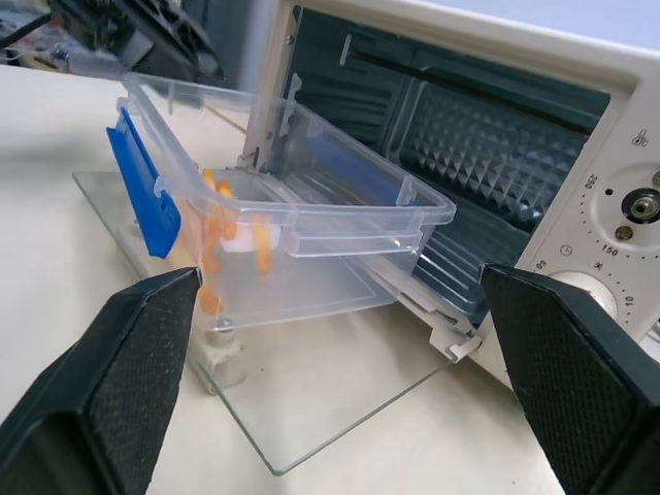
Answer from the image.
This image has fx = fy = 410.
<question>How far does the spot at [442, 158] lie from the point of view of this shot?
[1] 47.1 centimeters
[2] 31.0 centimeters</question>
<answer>[1]</answer>
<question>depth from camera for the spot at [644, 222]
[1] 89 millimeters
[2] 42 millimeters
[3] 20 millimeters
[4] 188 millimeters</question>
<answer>[4]</answer>
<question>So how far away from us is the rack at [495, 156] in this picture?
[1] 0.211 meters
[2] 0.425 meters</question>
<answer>[2]</answer>
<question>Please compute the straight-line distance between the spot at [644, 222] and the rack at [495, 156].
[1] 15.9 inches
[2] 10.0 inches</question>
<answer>[2]</answer>
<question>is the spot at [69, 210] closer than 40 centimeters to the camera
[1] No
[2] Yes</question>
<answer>[2]</answer>
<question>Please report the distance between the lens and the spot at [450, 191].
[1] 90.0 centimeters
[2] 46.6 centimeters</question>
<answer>[2]</answer>
